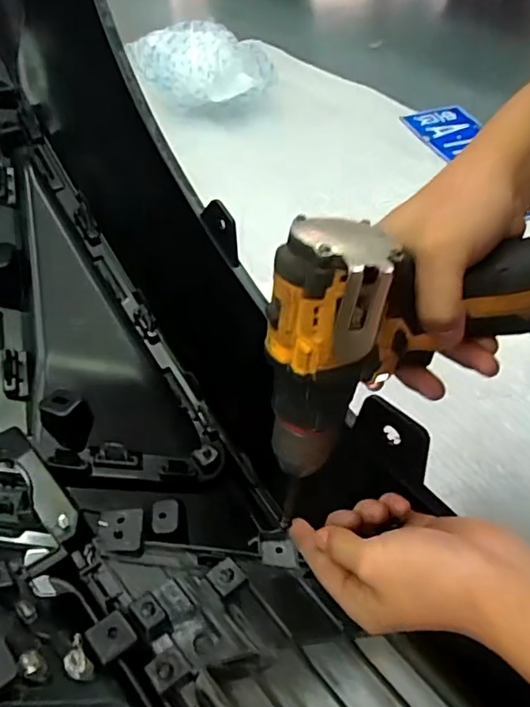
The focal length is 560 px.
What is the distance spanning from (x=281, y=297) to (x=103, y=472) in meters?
0.226

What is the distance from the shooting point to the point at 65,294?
1.589 feet

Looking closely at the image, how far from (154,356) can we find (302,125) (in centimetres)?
87.4

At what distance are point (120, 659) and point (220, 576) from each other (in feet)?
0.247

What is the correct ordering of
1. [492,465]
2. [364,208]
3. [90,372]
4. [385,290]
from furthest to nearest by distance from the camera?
[364,208]
[492,465]
[90,372]
[385,290]

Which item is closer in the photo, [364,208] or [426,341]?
[426,341]

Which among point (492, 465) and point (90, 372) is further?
point (492, 465)

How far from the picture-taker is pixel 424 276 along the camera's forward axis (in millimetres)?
283

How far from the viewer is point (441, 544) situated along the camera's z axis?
300 millimetres

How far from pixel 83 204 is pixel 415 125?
2.971 feet

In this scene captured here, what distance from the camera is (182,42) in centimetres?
119.1

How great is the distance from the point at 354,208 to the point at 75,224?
2.238 feet

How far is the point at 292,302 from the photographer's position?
0.282 meters

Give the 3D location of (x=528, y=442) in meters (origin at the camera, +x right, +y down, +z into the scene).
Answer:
(0.272, 0.092, 0.565)

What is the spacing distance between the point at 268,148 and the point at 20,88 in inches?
26.48

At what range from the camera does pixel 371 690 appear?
15.66 inches

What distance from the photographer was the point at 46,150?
51.1 centimetres

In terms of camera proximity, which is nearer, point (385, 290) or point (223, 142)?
point (385, 290)

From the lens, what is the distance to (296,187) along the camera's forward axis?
107.8 cm

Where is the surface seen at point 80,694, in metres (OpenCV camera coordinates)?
(-0.103, 0.192, 0.316)

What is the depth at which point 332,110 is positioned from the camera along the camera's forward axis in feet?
4.099

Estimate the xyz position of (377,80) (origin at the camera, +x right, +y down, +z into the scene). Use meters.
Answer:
(0.327, -0.781, 1.632)

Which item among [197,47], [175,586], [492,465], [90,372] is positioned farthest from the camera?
[197,47]
